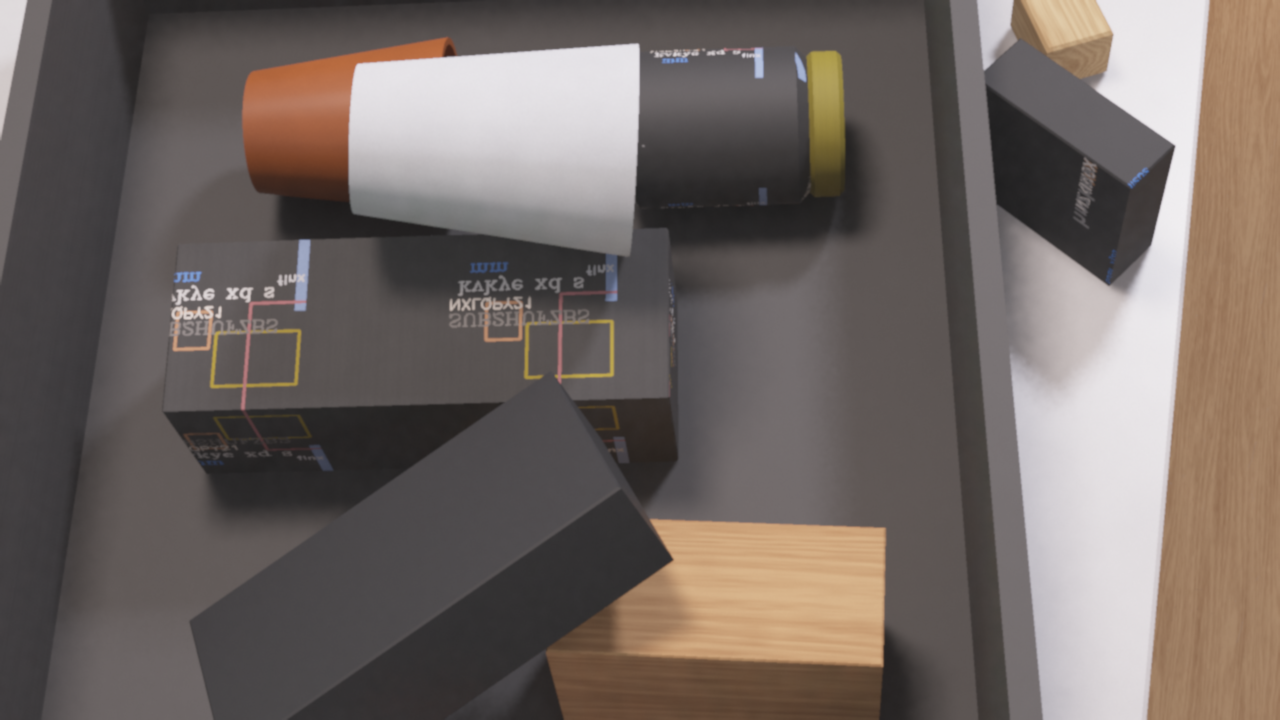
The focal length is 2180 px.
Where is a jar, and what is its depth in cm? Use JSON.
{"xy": [739, 127], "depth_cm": 93.6}
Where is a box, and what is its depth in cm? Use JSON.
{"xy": [436, 577], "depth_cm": 76.4}
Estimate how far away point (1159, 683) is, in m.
1.788
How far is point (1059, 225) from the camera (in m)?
0.956
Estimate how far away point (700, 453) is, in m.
0.929
